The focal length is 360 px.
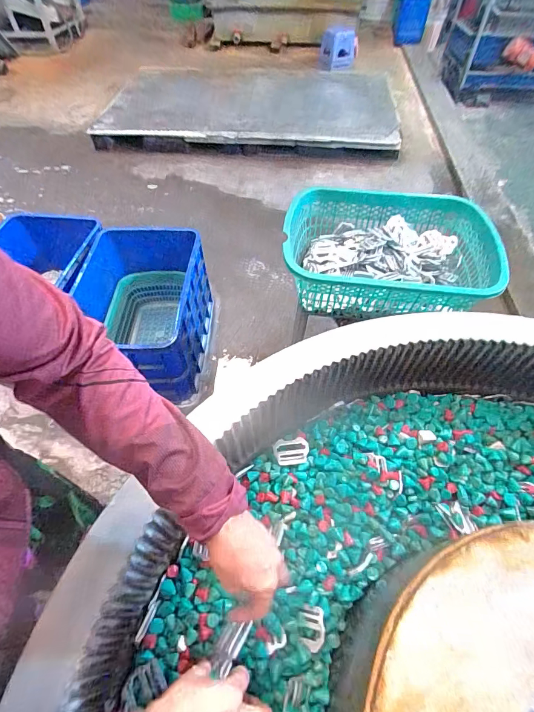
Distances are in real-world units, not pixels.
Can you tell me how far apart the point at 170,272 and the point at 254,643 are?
56.88 inches

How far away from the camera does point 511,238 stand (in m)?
1.85

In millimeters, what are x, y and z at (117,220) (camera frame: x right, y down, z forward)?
(-984, -897, 2389)

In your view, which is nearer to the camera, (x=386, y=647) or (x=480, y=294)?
(x=386, y=647)

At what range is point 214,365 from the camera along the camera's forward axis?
1519mm

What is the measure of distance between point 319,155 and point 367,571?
8.249 feet

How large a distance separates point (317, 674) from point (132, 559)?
0.27 m

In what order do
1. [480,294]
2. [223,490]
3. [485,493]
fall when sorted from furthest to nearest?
[480,294]
[485,493]
[223,490]

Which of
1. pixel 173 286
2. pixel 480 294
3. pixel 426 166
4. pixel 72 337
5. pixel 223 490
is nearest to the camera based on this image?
pixel 72 337

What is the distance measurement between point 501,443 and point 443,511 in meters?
0.16

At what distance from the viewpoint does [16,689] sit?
12.94 inches

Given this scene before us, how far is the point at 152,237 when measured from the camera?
4.960 ft

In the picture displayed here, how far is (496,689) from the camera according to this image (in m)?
0.32

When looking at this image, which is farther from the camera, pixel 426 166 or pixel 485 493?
pixel 426 166

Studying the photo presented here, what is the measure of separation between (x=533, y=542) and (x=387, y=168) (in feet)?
8.28

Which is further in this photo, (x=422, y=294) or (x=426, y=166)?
(x=426, y=166)

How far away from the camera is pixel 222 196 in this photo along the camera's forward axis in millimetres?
2360

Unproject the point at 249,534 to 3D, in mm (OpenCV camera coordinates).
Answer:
(-17, 176, 357)

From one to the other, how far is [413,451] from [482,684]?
303mm

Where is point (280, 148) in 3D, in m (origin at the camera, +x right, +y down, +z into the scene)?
(0.087, -1.386, 2.420)

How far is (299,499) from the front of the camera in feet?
1.81

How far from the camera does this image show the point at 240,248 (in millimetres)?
2231

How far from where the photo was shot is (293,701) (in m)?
0.43
